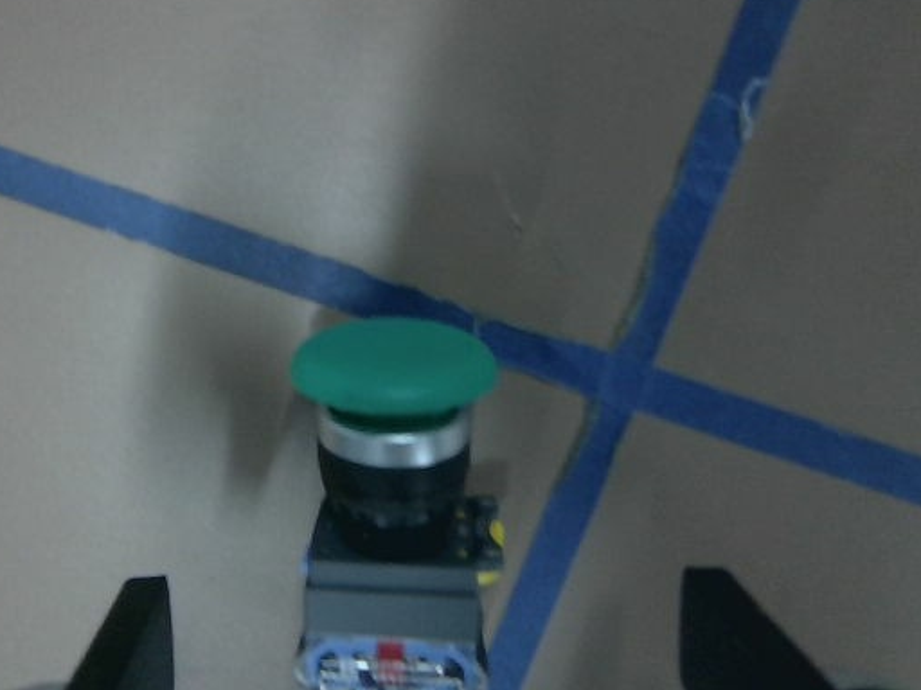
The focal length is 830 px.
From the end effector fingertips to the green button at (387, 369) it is 0.046 m.
